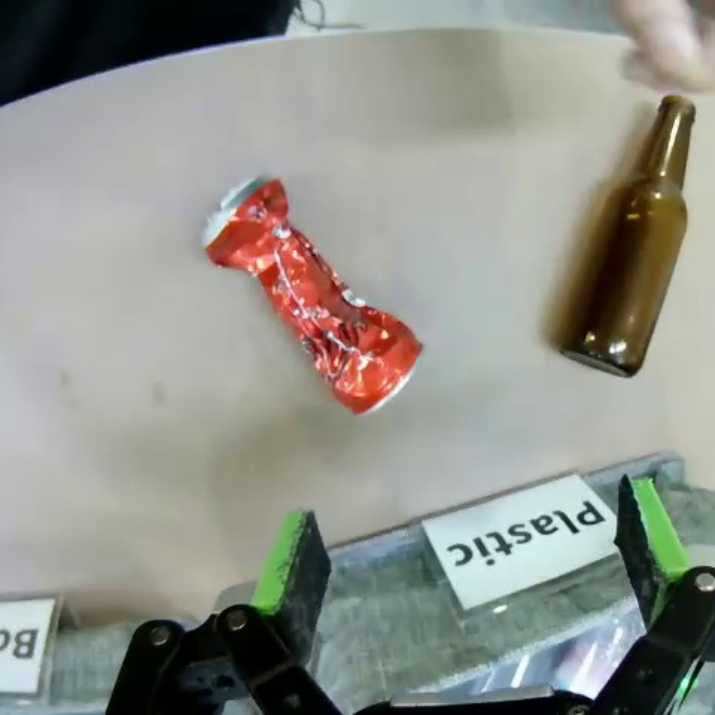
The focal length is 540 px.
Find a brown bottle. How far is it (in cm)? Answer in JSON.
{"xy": [609, 341], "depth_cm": 29.8}
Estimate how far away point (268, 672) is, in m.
0.079
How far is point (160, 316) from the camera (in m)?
0.266
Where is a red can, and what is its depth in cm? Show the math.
Position in the image: (365, 350)
Opposite edges: (225, 197), (397, 393)
Size in the image = sqrt((397 - 225)^2 + (393 - 197)^2) = 261 px
True size ≈ 12.6 cm
Distance = focal length * true size / size in the image = 540 * 12.6 / 261 = 26.1 cm
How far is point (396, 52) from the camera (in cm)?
29.0
